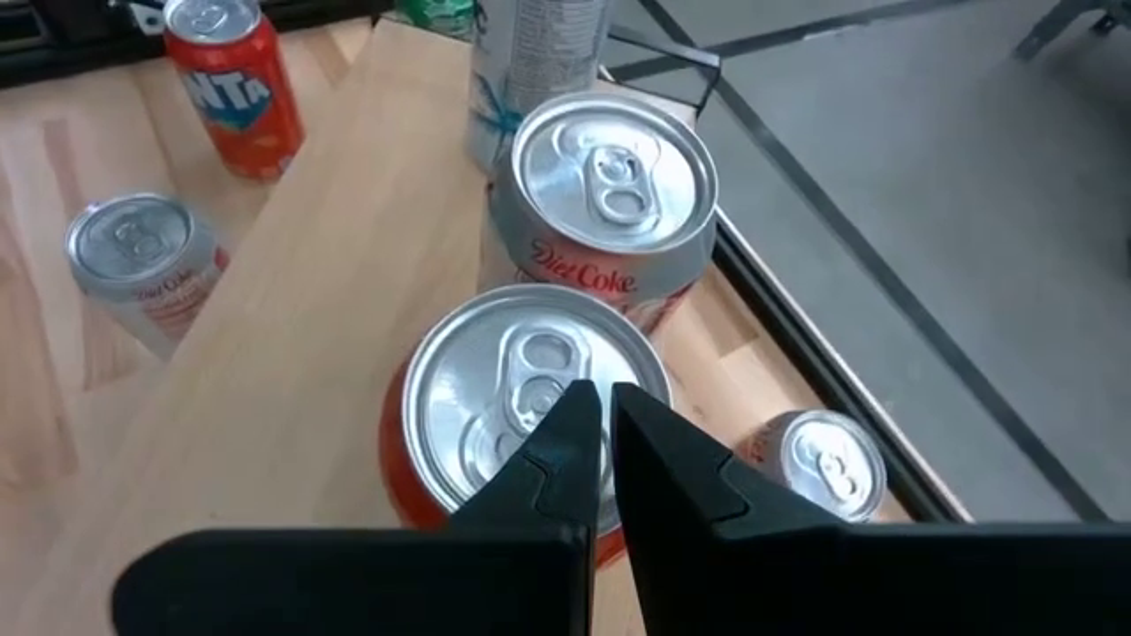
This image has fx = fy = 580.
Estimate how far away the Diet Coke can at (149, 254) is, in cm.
26.7
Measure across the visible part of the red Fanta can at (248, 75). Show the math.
Actual size ≈ 6.2 cm
Opposite edges: (195, 103), (280, 60)
Apparent size = √((280 - 195)² + (103 - 60)²) = 95 px
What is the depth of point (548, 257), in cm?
14.0
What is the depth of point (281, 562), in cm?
3.6
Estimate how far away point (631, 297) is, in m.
0.145
